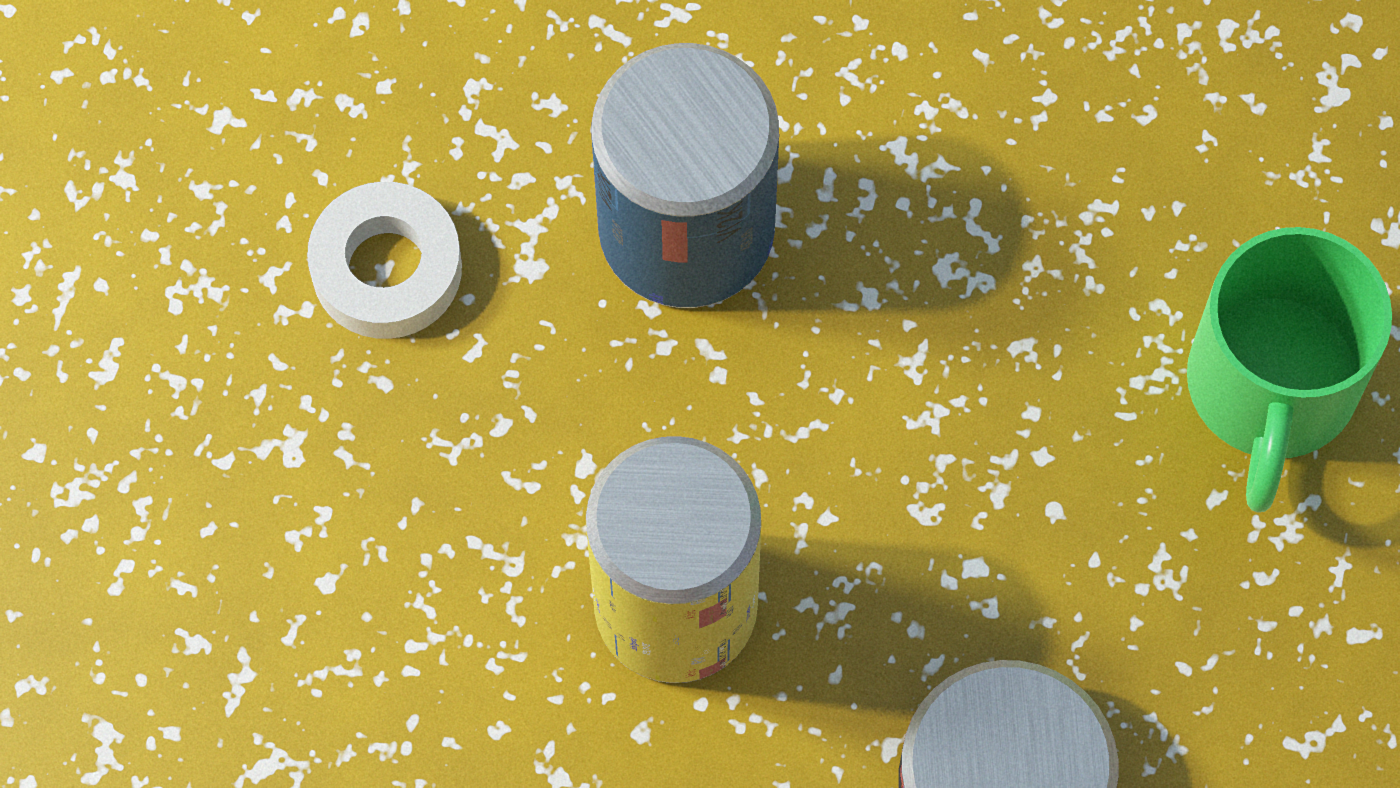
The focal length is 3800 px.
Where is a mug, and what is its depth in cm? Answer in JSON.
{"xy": [1289, 340], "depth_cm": 157.6}
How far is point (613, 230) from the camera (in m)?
1.539
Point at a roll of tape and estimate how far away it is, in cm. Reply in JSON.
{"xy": [370, 220], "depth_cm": 158.1}
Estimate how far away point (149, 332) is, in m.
1.583
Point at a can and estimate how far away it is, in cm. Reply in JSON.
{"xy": [674, 558], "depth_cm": 142.2}
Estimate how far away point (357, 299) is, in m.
1.567
